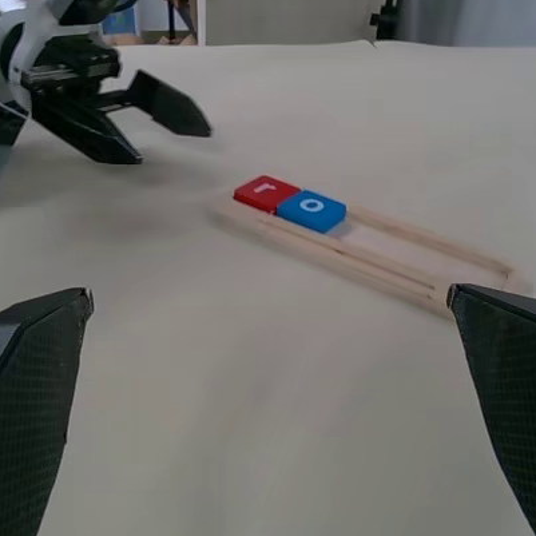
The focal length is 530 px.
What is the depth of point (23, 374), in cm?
7.2
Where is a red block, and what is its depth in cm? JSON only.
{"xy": [265, 191], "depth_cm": 32.8}
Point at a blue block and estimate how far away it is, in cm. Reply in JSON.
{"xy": [310, 210], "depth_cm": 31.0}
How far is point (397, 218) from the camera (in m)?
0.331
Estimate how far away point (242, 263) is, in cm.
28.3
